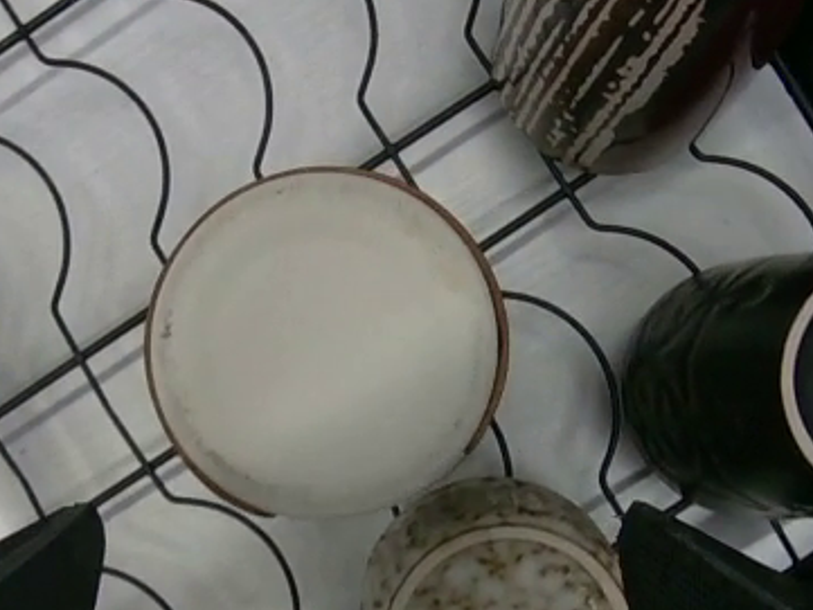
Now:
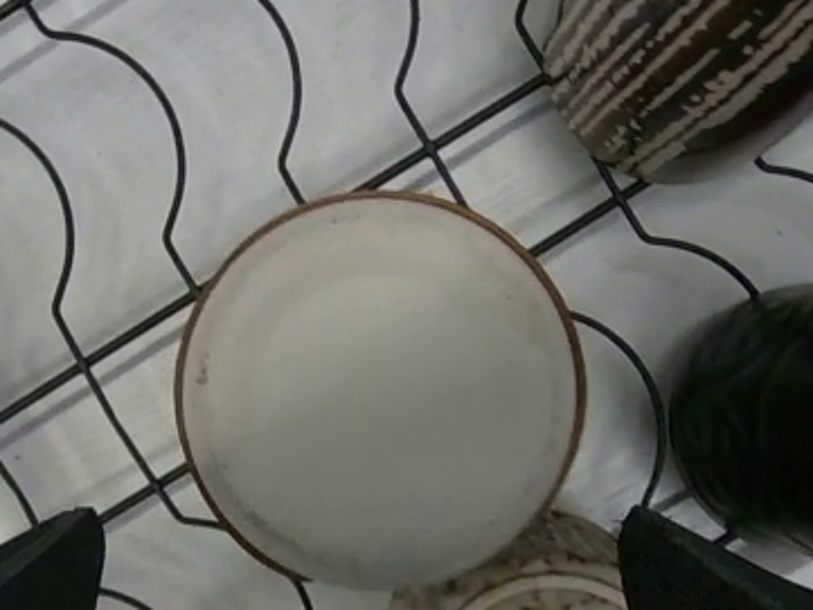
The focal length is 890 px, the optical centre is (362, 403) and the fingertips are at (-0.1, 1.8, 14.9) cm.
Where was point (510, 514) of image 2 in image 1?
[443, 446]
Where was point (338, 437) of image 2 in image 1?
[287, 380]
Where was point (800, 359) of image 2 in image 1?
[720, 319]
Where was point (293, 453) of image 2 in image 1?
[248, 396]
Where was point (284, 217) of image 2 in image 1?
[238, 192]
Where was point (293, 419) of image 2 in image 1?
[247, 366]
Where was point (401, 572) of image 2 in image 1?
[350, 502]
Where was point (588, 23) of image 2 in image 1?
[520, 26]
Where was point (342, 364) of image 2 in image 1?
[289, 316]
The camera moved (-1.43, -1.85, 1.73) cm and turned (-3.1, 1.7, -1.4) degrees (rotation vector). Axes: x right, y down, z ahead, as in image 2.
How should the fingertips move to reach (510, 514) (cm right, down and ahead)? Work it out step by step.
Match in image 1: (443, 446)
Lens distortion: small
Corrected for the turn = (443, 446) rotated by (3.1, -1.7, 1.4) degrees = (416, 399)
Shift in y = 399 - 514 = -115 px
Pixels from centre = 399 - 403 = -4 px
Depth = (focal length * move down - pixels from centre * move ahead) / shift = (890 * (-1.85) - (-4) * 1.73) / (-115) = (-1646.5 - (-6.92)) / (-115) = -1639.58 / (-115) = 14.3 cm
Right of the camera = (x - centre x) * depth / focal length = (510 - 362) * 14.3 / 890 = 2.4 cm
Down from the camera = (y - centre y) * depth / focal length = (514 - 403) * 14.3 / 890 = 1.8 cm
From the fingertips = (right, down, depth) - fingertips = (2.4, 1.8, 14.3) - (-0.1, 1.8, 14.9) = (2.5, 0.0, -0.6) cm
Is that point where the fingertips would close? maybe
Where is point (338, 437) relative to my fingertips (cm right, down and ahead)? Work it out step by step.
Match in image 1: (287, 380)
Lens distortion: small
Corrected for the turn = (287, 380) rotated by (3.1, -1.7, 1.4) degrees = (261, 329)
Shift in y = 329 - 437 = -108 px
Pixels from centre = 329 - 403 = -74 px
Depth = (focal length * move down - pixels from centre * move ahead) / shift = (890 * (-1.85) - (-74) * 1.73) / (-108) = (-1646.5 - (-128.02)) / (-108) = -1518.48 / (-108) = 14.1 cm
Right of the camera = (x - centre x) * depth / focal length = (338 - 362) * 14.1 / 890 = -0.4 cm
Down from the camera = (y - centre y) * depth / focal length = (437 - 403) * 14.1 / 890 = 0.5 cm
From the fingertips = (right, down, depth) - fingertips = (-0.4, 0.5, 14.1) - (-0.1, 1.8, 14.9) = (-0.3, -1.3, -0.8) cm
Is that point where the fingertips would close? maybe
